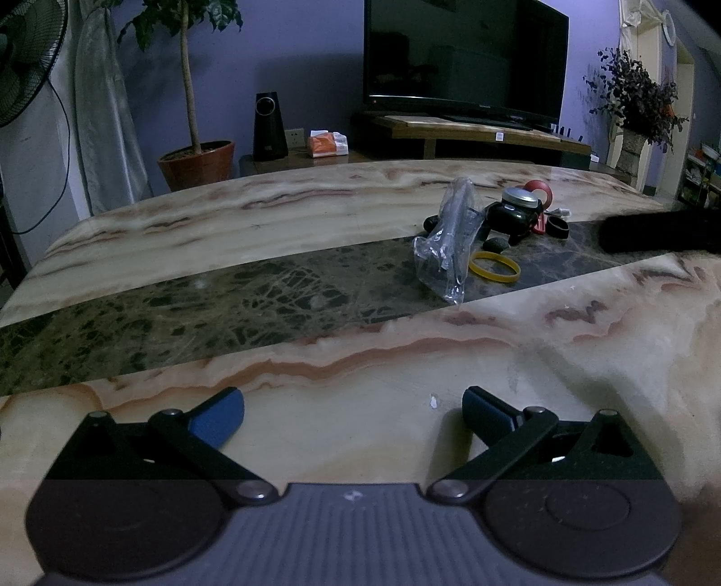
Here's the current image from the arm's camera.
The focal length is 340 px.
Query: how far apart the spot at pixel (x=339, y=331) and the spot at pixel (x=572, y=117)
Measure in cm.
Result: 232.1 cm
Query: Which one is closer up, the spot at pixel (x=339, y=331) or the spot at pixel (x=169, y=179)?
Result: The spot at pixel (x=339, y=331)
Query: How far is the spot at pixel (x=335, y=103) from me, looking through this camera (cm)?
Result: 121.0 cm
Query: Camera-to-spot at pixel (x=176, y=222) range (cm)?
Result: 34.2 cm
Query: Report the depth value at the spot at pixel (x=572, y=117). Measure in cm.
Result: 154.1 cm
Query: How far is the spot at pixel (x=218, y=481) from where the picture was taken (cm)?
Result: 6.1 cm
Query: How far away from the viewer does the spot at pixel (x=184, y=442) sit (cm)?
Result: 7.4 cm
Query: Please give distance of the spot at pixel (x=176, y=222) from the spot at pixel (x=184, y=442). Measure in cm.
Result: 34.3 cm
